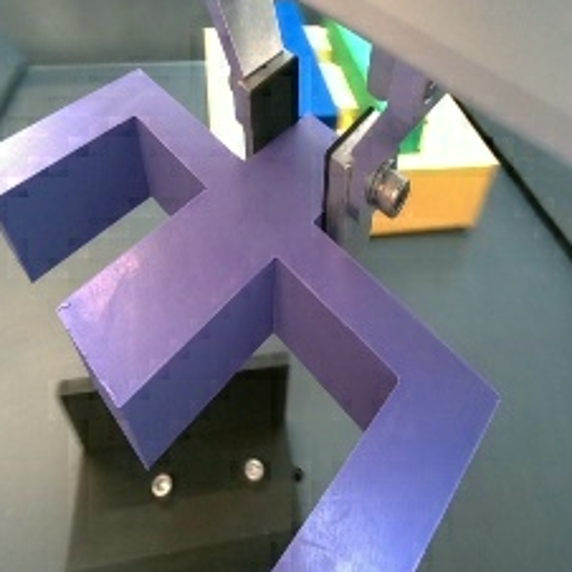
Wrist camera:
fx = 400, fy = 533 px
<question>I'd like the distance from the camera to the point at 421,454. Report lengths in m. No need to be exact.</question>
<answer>0.09</answer>
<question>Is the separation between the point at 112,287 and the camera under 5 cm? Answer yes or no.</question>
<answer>no</answer>
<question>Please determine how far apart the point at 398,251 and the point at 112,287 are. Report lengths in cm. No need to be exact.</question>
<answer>28</answer>
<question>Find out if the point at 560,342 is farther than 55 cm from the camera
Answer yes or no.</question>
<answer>no</answer>
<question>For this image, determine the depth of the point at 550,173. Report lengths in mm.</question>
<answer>383</answer>
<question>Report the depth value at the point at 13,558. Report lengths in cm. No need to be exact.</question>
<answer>20</answer>
